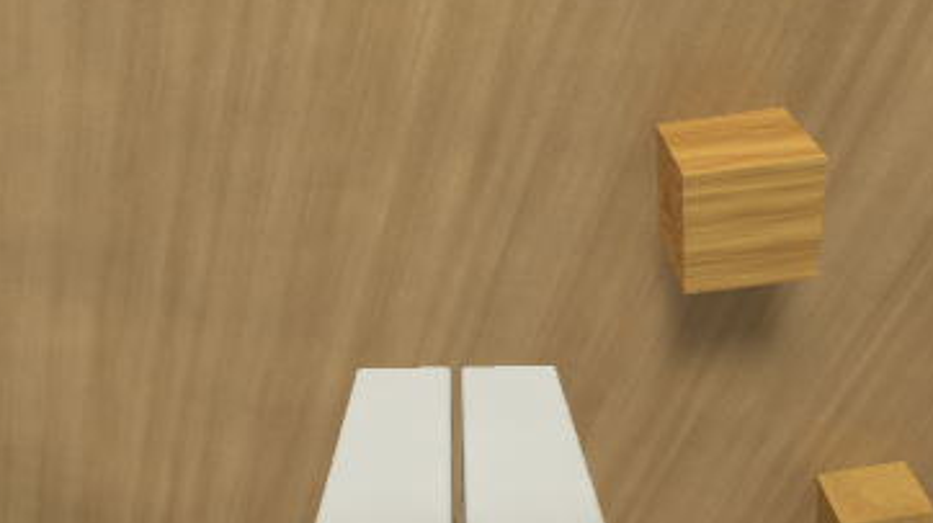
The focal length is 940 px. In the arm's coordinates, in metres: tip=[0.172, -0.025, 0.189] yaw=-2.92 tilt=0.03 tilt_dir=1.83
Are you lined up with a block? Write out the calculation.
Block: at (740, 199)
Going straight down, the gripper lands at: (449, 67)
Error right in the image ≈ 0.054 m
Error up in the image ≈ -0.018 m
Image right, in the arm's axes = (cos(yaw), sin(yaw)) = (cos(-2.92), sin(-2.92)) = (-0.976, -0.220)
Image up, in the arm's axes = (-sin(yaw), cos(yaw)) = (0.220, -0.976)
Move = error right × image right + error up × image up = 0.054 × (-0.976, -0.220) + (-0.018) × (0.220, -0.976) = (-0.057, 0.006) m
Target = tip + move = (0.172, -0.025) + (-0.057, 0.006) = (0.115, -0.019) m
Length of the move = √((-0.057)² + 0.006²) = 0.057 m
Lined up (within 0.02 m)? 0.057 ≥ 0.02, so no
